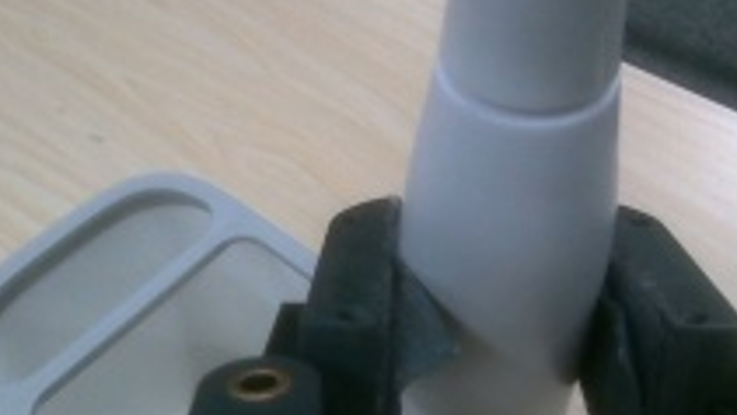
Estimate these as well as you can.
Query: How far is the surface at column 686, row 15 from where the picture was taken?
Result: 1419mm or so.
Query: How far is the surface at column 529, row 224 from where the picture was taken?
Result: 79mm or so.
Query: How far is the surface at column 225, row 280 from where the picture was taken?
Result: 210mm or so.
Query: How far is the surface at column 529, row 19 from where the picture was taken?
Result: 69mm or so.
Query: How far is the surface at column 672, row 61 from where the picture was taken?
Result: 1354mm or so.
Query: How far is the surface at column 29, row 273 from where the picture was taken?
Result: 204mm or so.
